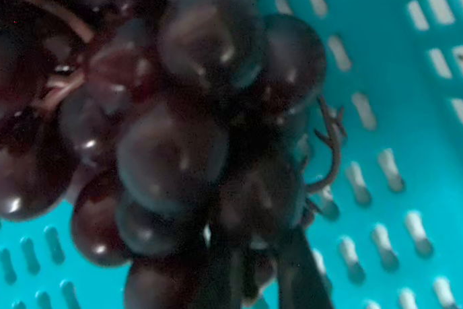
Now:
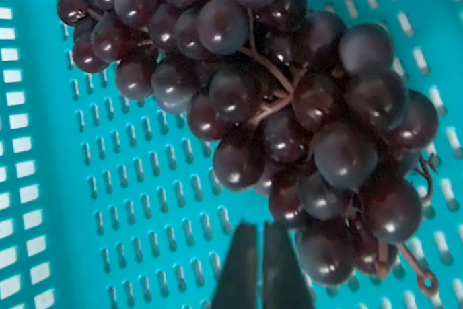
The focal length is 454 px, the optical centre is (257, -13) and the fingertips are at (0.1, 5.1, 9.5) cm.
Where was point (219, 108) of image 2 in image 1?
out of view
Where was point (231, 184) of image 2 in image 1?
[8, 214]
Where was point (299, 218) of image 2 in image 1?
[117, 252]
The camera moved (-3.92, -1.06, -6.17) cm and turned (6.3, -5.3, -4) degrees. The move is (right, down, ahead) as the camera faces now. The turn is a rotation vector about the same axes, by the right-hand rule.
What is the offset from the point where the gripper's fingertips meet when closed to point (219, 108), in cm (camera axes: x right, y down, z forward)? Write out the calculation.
In image 1: out of view, so can't triangulate
Depth ≈ 15.1 cm
Right of the camera ≈ -1.3 cm
Down from the camera ≈ 3.7 cm
Offset = (right, down, depth) − fingertips = (-1.3, 3.7, 15.1) − (0.1, 5.1, 9.5) = (-1.4, -1.4, 5.6) cm
If I closed now, would that point be between the fingertips? no
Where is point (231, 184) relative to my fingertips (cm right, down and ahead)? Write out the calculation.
In image 1: (8, 214)
Lens distortion: small
Without the rotation = (8, 214) rotated by (-6.3, 5.3, 4) degrees = (30, 250)
Disparity in x = 30 − 231 = -201 px
Pixels from centre = 30 − 257 = -227 px
Depth = (focal length × move right − pixels from centre × move ahead) ÷ disparity = (454 × (-3.92) − (-227) × (-6.17)) ÷ (-201) = (-1779.68 − 1400.59) ÷ (-201) = -3180.27 ÷ (-201) = 15.8 cm
Right of the camera ≈ -0.9 cm
Down from the camera ≈ 6.4 cm
Offset = (right, down, depth) − fingertips = (-0.9, 6.4, 15.8) − (0.1, 5.1, 9.5) = (-1.0, 1.3, 6.3) cm
If I closed now, would that point be between the fingertips? no
